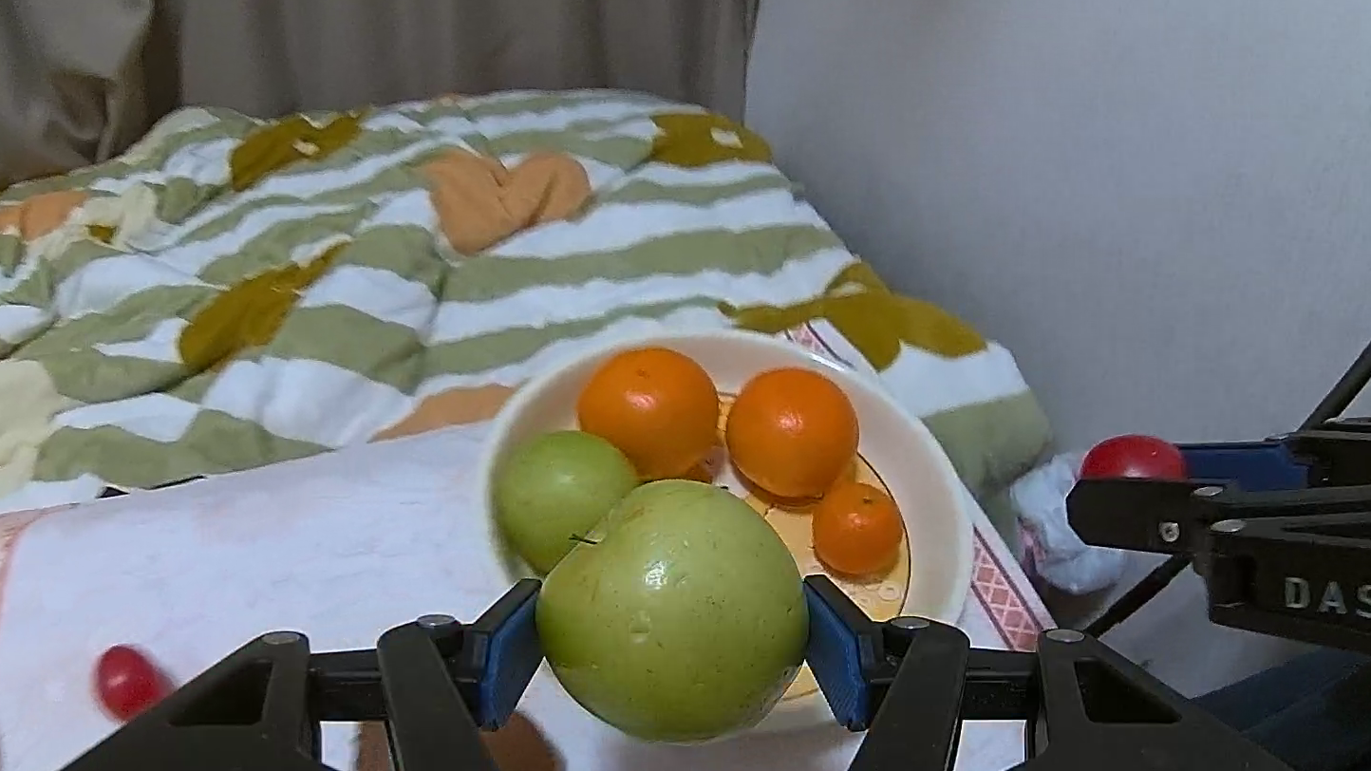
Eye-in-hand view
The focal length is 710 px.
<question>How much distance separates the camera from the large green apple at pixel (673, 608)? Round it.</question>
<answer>12 cm</answer>
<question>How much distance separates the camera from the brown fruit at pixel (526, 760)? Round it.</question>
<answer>20 cm</answer>
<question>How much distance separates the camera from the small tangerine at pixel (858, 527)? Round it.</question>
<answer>27 cm</answer>
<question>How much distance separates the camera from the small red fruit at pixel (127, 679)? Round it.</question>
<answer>19 cm</answer>
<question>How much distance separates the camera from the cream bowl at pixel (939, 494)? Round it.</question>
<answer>29 cm</answer>
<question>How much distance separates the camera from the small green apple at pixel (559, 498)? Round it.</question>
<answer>24 cm</answer>
